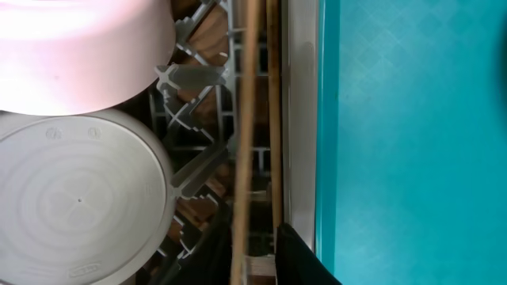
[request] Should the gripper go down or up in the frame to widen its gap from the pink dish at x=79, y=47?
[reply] down
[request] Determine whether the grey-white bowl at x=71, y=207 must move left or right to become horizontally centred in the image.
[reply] right
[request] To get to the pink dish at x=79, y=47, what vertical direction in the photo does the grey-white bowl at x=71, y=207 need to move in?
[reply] up
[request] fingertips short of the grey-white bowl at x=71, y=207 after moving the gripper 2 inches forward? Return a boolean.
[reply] false
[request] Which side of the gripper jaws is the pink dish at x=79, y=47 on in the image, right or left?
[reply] left
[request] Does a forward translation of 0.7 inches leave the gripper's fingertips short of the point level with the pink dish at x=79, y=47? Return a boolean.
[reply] true
